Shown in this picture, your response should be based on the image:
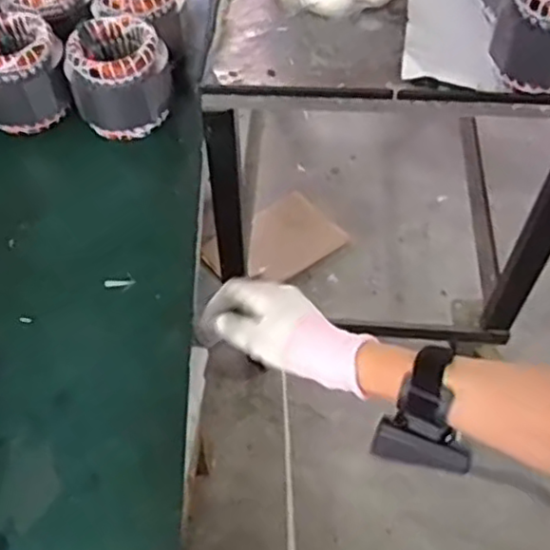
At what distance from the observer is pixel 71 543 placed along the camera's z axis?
66.5 cm

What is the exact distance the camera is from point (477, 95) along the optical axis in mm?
950

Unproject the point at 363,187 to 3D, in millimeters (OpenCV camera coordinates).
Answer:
(248, -250, 1990)

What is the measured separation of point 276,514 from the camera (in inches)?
55.24

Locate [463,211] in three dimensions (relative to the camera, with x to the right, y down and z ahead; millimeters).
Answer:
(497, -167, 1866)

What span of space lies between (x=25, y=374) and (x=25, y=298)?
0.110 metres

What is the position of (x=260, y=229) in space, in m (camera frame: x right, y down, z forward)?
(-0.045, -0.119, 1.814)

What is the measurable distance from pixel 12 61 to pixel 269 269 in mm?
948

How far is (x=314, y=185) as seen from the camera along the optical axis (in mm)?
1989

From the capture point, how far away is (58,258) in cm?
87.9

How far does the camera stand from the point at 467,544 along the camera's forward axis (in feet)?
4.444

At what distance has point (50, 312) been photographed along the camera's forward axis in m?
0.828

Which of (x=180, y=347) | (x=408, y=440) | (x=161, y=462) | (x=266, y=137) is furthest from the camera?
(x=266, y=137)

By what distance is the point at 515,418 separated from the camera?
45.1 cm

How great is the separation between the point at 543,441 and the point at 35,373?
57.2cm

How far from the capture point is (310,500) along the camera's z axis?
4.518 feet

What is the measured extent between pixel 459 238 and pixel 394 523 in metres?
0.783

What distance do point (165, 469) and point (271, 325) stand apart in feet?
0.936

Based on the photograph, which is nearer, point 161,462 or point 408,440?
point 408,440

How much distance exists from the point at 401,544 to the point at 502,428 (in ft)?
3.312

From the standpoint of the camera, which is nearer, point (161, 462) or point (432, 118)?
point (161, 462)

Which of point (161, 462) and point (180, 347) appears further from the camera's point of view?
point (180, 347)

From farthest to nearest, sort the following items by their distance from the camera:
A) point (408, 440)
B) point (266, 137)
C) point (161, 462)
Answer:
1. point (266, 137)
2. point (161, 462)
3. point (408, 440)
